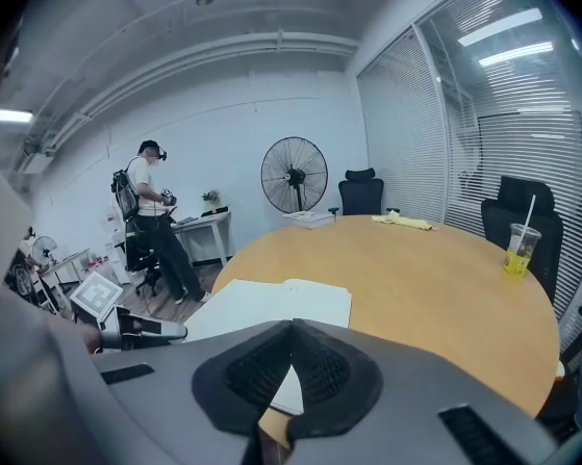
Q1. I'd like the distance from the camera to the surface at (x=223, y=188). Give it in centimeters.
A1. It's 196 cm away.

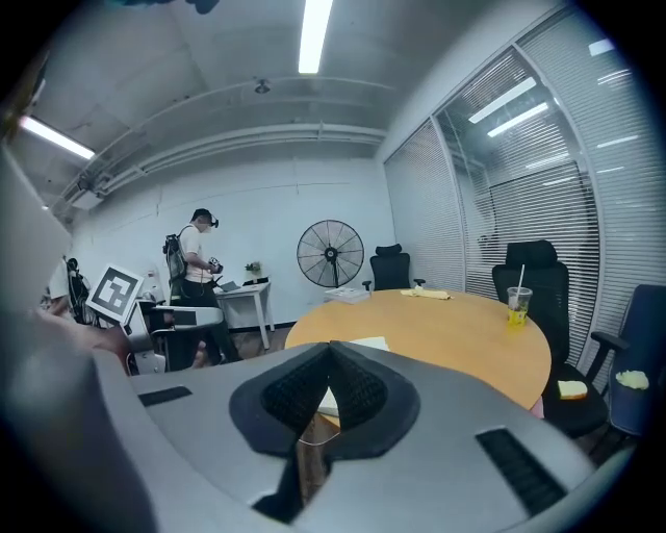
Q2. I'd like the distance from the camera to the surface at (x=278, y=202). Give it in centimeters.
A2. It's 215 cm away.

